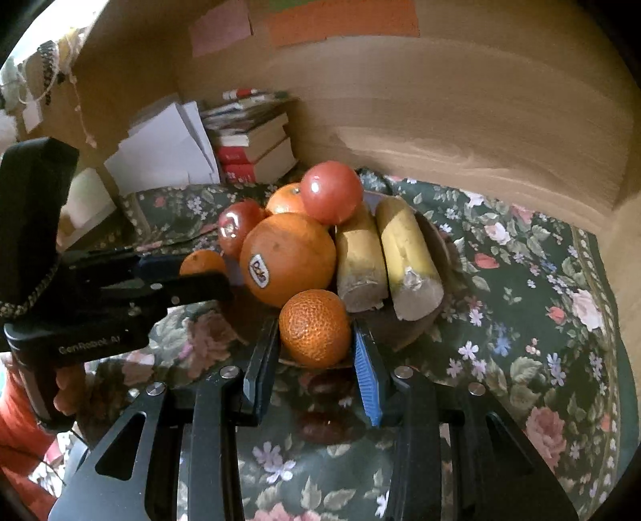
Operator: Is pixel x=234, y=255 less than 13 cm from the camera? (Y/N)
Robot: N.
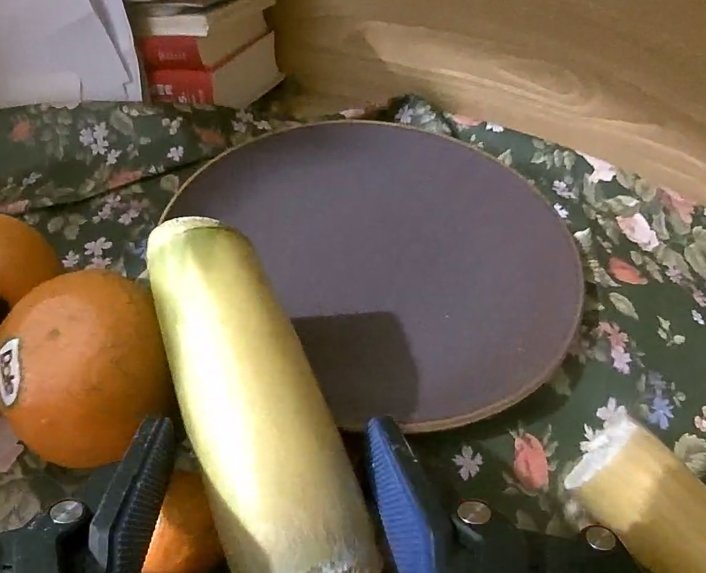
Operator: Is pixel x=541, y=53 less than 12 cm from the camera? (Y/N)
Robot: N.
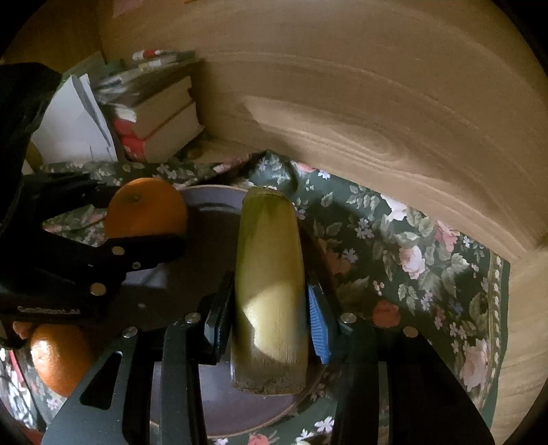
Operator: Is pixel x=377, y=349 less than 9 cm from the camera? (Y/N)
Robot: Y.
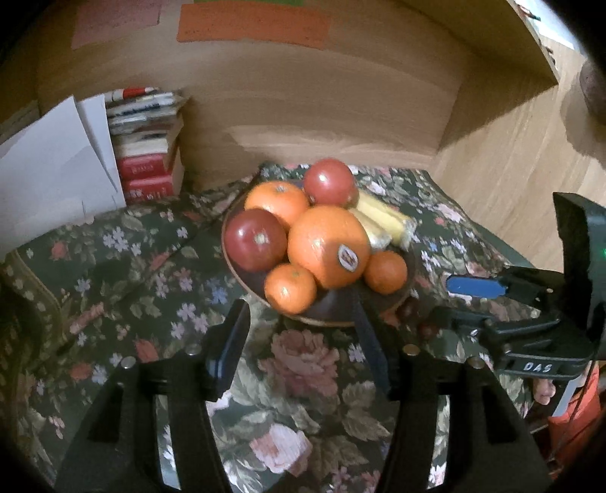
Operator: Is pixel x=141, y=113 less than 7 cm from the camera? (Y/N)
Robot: N.
